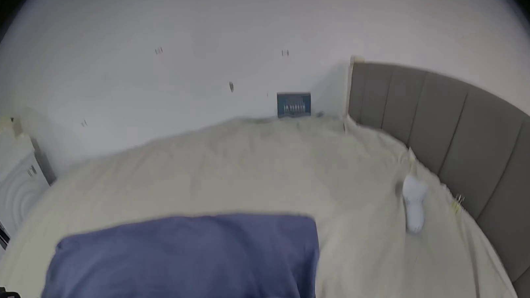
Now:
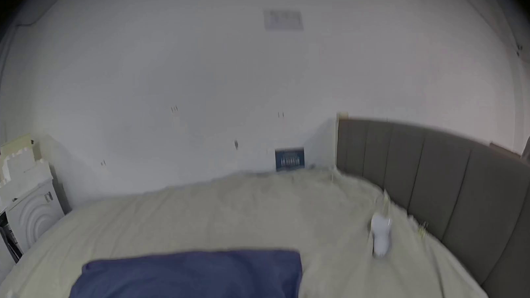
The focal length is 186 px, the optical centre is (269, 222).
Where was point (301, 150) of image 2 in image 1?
[308, 95]
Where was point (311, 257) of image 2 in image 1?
[329, 228]
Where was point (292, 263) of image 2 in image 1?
[305, 236]
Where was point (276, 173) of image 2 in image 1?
[278, 119]
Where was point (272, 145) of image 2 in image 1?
[273, 89]
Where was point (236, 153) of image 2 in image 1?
[231, 97]
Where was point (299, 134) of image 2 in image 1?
[304, 78]
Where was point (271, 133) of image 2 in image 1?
[272, 75]
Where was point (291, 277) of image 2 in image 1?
[304, 257]
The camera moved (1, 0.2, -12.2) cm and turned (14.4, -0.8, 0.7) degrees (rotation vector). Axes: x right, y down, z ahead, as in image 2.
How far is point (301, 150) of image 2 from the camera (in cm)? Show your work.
Same point in image 1: (308, 95)
Lens distortion: too large to triangulate
Estimated depth ≈ 107.9 cm
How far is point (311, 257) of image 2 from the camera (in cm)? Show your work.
Same point in image 1: (329, 228)
Lens distortion: small
Without the rotation = (329, 228) rotated by (-14.4, 0.8, -0.7) degrees = (335, 276)
Parallax in x = 335 - 311 = 24 px
Pixels from centre = 335 - 269 = 66 px
Depth = (focal length * move right - pixels from centre * move ahead) / parallax = (186 * 1 - 66 * (-12.2)) / 24 = (186 - (-805.2)) / 24 = 991.2 / 24 = 41.3 cm
